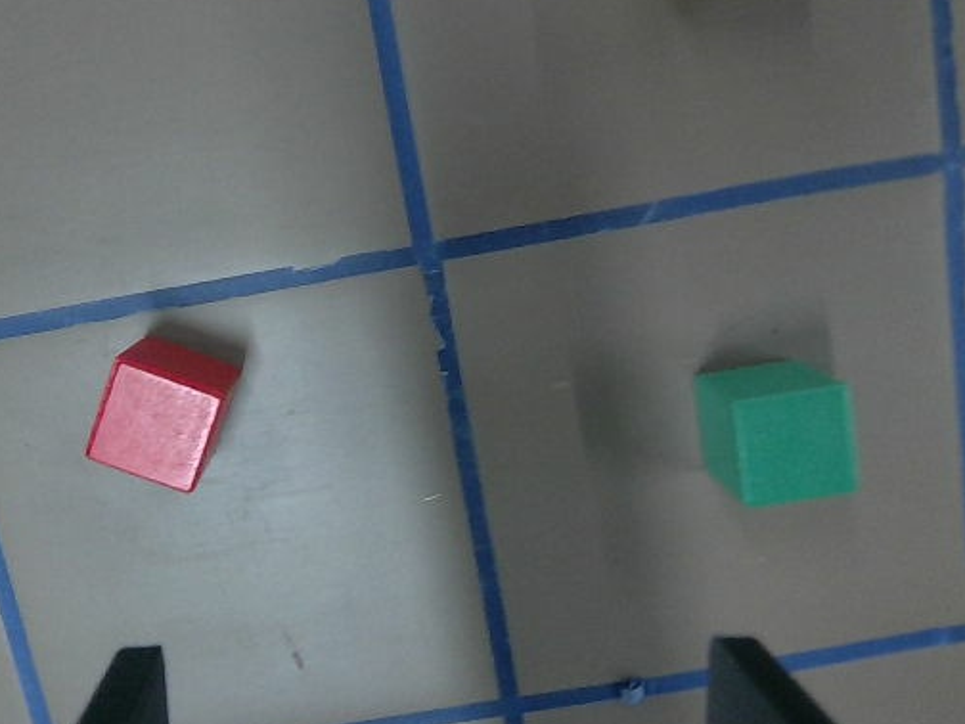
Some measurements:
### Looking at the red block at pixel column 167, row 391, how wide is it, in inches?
About 2 in

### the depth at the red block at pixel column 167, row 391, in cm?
About 38 cm

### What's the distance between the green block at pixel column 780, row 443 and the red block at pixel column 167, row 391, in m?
About 0.26 m

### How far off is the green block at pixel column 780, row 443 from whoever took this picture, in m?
About 0.37 m

